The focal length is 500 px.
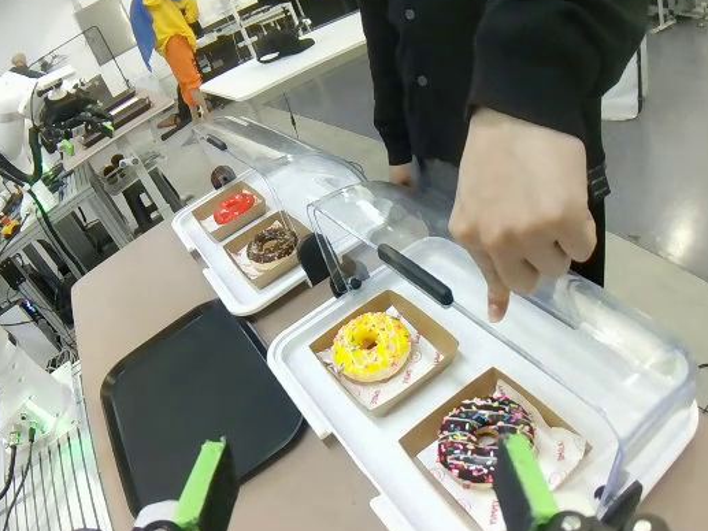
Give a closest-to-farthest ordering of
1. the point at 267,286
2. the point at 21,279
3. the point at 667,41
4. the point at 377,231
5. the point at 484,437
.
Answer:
the point at 484,437 < the point at 377,231 < the point at 267,286 < the point at 21,279 < the point at 667,41

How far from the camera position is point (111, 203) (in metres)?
2.235

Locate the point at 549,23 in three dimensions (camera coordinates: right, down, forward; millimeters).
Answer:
(121, -152, 266)

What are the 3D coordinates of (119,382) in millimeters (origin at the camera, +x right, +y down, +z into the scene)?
(-378, 185, 720)

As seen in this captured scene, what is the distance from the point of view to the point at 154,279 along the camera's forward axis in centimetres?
91.6

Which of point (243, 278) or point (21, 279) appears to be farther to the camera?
point (21, 279)

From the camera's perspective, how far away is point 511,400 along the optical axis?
44.8cm

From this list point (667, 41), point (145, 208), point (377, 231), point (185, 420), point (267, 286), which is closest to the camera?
point (377, 231)

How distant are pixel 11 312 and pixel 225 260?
7.512ft

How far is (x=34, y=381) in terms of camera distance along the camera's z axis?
860mm

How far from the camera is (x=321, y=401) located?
1.840 feet

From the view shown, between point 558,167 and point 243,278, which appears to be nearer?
point 558,167

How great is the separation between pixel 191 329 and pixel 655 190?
1.956 metres

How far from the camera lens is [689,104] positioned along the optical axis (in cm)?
226.4

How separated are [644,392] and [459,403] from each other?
221 mm

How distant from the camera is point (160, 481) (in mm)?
550

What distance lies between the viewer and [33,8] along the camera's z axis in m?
4.065

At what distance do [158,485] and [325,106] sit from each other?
3.618m

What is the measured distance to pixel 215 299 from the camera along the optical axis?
790mm

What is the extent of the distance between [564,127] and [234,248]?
0.689 meters

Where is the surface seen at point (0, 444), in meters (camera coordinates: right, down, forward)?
(-0.827, 0.404, 0.890)

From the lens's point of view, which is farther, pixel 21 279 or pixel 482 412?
pixel 21 279

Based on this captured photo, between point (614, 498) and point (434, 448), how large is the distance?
7.46 inches
